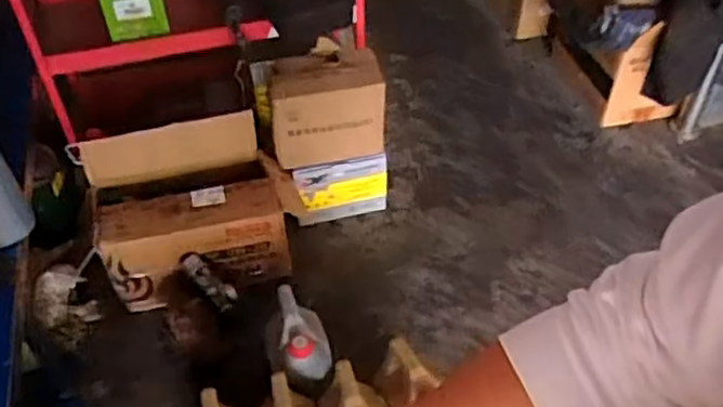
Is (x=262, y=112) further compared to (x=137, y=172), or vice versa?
(x=262, y=112)

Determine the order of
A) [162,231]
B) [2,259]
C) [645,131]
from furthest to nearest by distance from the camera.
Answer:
1. [645,131]
2. [162,231]
3. [2,259]

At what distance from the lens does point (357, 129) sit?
1.834 metres

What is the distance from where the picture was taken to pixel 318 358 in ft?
4.738

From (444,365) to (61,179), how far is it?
1021 millimetres

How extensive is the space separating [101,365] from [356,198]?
778mm

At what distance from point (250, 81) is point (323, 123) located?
293 millimetres

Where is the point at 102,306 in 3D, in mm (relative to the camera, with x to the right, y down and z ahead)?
(-634, 253, 1749)

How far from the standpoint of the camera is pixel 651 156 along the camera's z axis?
2211 mm

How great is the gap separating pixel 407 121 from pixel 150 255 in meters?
0.970

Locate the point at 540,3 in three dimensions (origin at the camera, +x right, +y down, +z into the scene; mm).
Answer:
(611, -681, 2439)

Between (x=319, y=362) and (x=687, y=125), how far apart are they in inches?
57.50

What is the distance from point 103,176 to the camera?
1.734m

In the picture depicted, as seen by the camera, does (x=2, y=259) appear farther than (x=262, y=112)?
No

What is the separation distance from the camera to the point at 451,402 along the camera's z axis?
455mm

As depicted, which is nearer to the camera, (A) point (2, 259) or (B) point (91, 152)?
(A) point (2, 259)

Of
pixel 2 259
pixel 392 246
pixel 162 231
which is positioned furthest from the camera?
pixel 392 246

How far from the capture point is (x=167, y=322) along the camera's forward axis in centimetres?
164.5

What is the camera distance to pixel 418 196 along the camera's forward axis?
207.5cm

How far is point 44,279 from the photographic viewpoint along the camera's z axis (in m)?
1.584

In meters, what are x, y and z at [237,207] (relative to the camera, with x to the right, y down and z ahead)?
(-0.286, 0.009, 1.652)

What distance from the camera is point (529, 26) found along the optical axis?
8.099 feet

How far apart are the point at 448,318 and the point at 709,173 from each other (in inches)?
38.78
